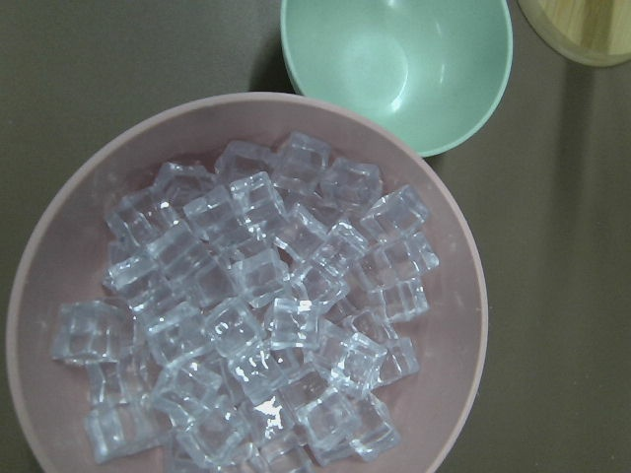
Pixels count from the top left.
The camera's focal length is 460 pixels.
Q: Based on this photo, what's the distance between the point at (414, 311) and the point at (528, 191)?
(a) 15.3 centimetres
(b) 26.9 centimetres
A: (a) 15.3 centimetres
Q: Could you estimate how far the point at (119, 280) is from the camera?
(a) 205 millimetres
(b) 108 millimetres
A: (a) 205 millimetres
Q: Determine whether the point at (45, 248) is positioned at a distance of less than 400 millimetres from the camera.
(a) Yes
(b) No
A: (a) Yes
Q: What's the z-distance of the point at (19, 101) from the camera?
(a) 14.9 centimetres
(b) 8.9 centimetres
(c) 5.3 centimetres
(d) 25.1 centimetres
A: (d) 25.1 centimetres
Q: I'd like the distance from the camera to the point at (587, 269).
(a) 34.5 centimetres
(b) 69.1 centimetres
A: (a) 34.5 centimetres
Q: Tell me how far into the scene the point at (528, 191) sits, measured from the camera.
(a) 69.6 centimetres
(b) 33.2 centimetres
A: (b) 33.2 centimetres
